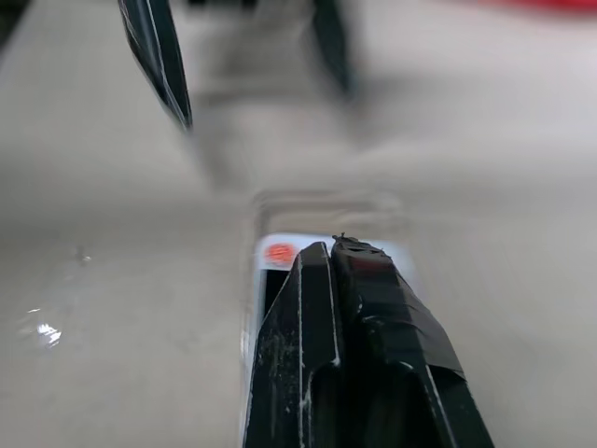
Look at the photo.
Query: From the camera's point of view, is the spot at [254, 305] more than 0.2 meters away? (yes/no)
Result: no
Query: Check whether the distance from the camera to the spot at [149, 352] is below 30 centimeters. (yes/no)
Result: yes
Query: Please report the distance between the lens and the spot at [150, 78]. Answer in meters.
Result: About 0.133 meters from the camera.
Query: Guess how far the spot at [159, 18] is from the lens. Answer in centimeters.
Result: Maybe 12.8 centimeters.
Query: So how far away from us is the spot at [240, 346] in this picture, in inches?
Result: I'd estimate 4.9 inches.
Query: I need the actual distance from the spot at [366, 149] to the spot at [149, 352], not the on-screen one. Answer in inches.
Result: About 4.7 inches.
